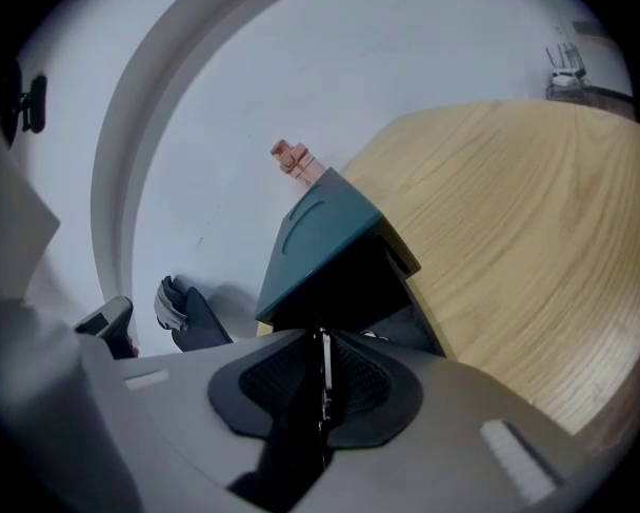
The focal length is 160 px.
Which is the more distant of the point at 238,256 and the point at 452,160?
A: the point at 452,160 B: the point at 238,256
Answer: B: the point at 238,256
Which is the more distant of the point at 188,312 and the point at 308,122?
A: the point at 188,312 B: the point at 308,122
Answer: A: the point at 188,312
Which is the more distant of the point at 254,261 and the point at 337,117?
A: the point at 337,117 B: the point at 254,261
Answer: B: the point at 254,261
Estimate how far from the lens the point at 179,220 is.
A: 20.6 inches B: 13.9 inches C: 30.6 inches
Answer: A: 20.6 inches
